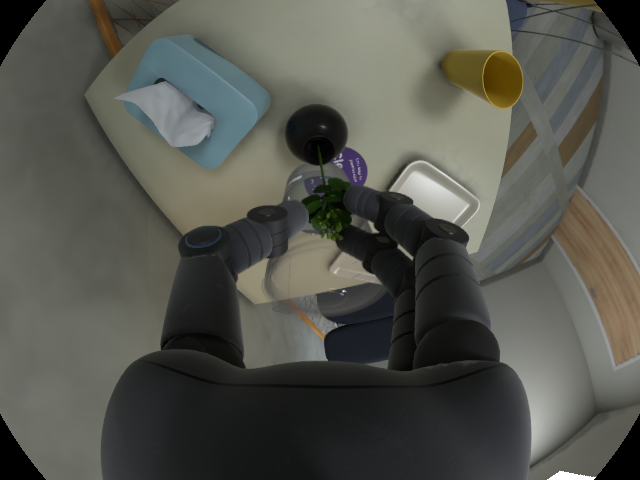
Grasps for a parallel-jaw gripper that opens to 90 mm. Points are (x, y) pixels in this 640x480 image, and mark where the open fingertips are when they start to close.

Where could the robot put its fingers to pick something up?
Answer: [[483, 107], [490, 42]]

